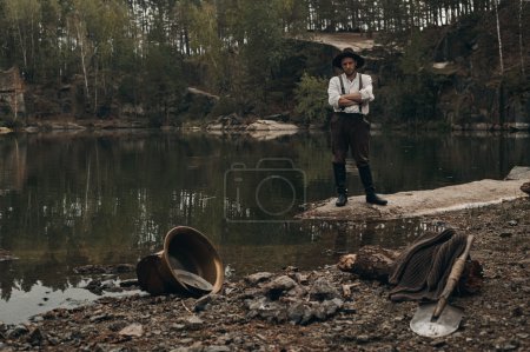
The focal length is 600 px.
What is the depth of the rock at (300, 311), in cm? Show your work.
Edges: (287, 313), (313, 313)
Physical span ~ 31.3 cm
Apparent span = 313 - 287 = 26 px
Depth = focal length * physical span / apparent span = 600 * 31.3 / 26 = 722.3 cm
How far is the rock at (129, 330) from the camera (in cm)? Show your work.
Edges: (118, 331), (143, 331)
Physical span ~ 30.3 cm
Apparent span = 143 - 118 = 25 px
Depth = focal length * physical span / apparent span = 600 * 30.3 / 25 = 727.2 cm
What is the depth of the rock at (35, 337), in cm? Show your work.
Edges: (35, 327), (35, 346)
Physical span ~ 21.3 cm
Apparent span = 346 - 327 = 19 px
Depth = focal length * physical span / apparent span = 600 * 21.3 / 19 = 672.6 cm
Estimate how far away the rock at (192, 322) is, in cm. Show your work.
Edges: (184, 322), (203, 322)
Physical span ~ 23.4 cm
Apparent span = 203 - 184 = 19 px
Depth = focal length * physical span / apparent span = 600 * 23.4 / 19 = 738.9 cm
